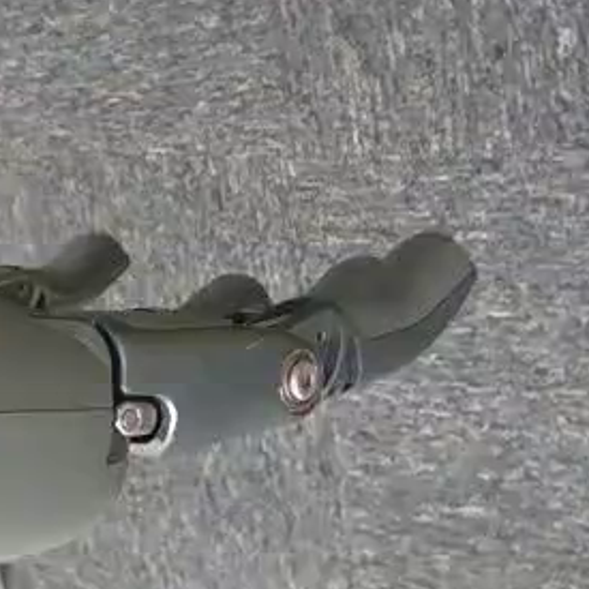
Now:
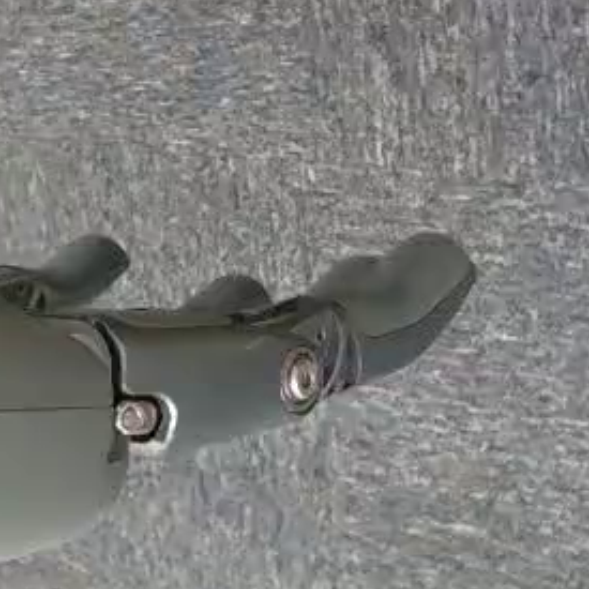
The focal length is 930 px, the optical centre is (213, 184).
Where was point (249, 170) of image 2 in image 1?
[230, 171]
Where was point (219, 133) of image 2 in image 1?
[197, 138]
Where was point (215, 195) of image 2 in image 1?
[198, 200]
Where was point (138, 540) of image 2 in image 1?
[150, 556]
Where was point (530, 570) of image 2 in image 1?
[542, 547]
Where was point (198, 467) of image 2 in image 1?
[204, 476]
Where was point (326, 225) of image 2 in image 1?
[310, 219]
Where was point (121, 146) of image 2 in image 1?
[101, 161]
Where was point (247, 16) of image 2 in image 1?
[215, 18]
